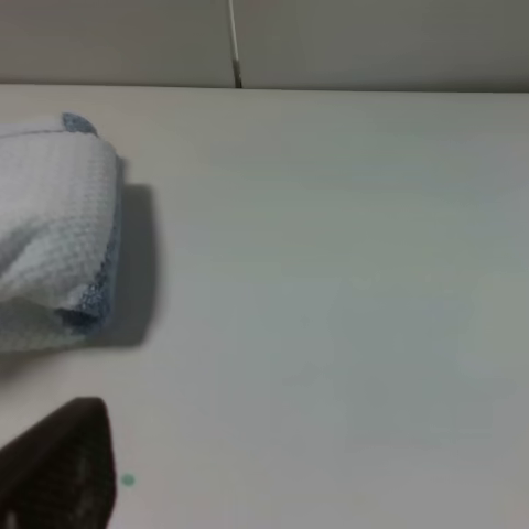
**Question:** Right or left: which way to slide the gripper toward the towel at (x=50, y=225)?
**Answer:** Left.

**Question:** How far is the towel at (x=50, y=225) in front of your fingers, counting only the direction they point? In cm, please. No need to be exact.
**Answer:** 31 cm.

